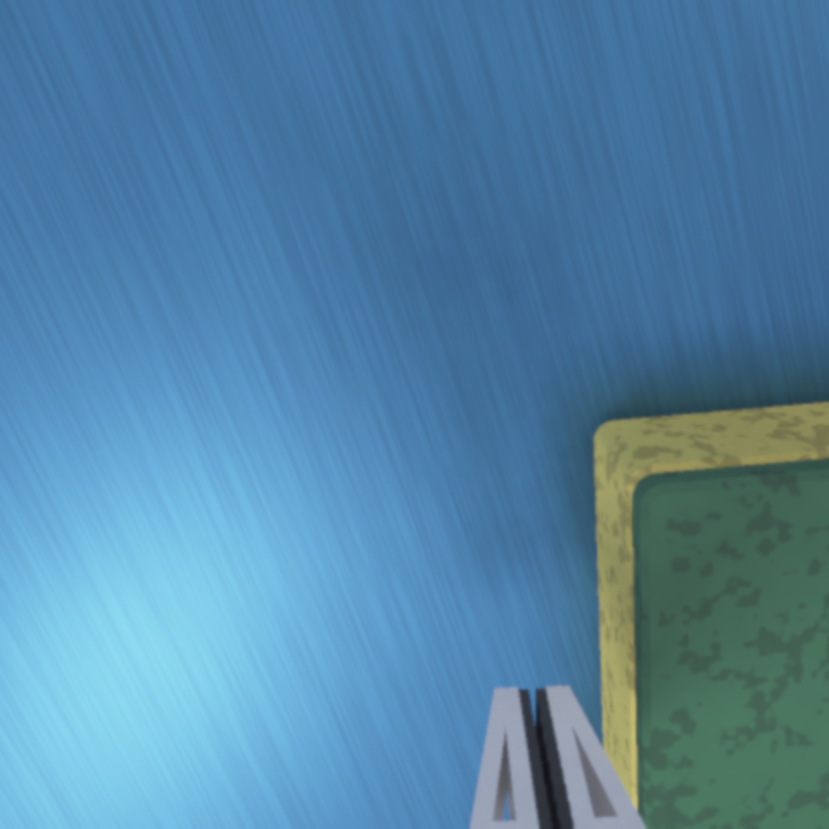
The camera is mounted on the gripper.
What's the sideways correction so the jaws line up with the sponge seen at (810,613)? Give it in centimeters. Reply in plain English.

For the fingers to line up with the sponge seen at (810,613), the hand should shift 3.7 cm to the right.

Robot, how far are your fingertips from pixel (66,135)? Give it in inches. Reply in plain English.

Pixel (66,135) sits 4.4 in from the gripper's fingertips.

